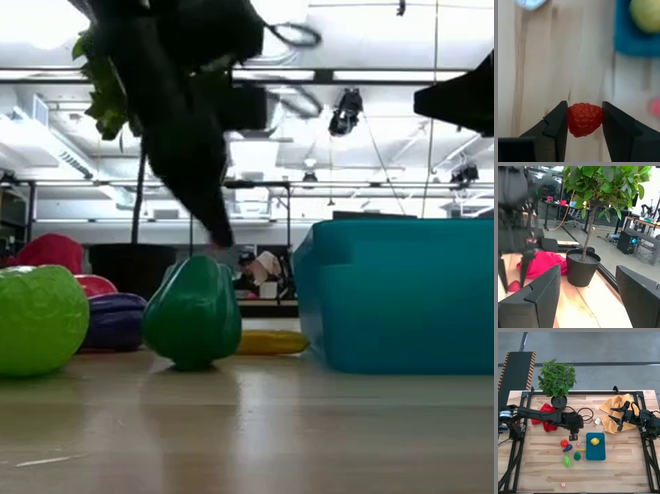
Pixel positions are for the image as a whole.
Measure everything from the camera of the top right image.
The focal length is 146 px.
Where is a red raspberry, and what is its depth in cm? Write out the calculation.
Pixel: (584, 119)
Edges: (585, 103), (585, 136)
Apparent size = 136 − 103 = 33 px
Actual size ≈ 2.4 cm
Depth = focal length × actual size / apparent size = 146 × 2.4 / 33 = 10.6 cm
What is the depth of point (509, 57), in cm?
21.4
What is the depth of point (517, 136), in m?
0.202
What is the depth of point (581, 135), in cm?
10.7
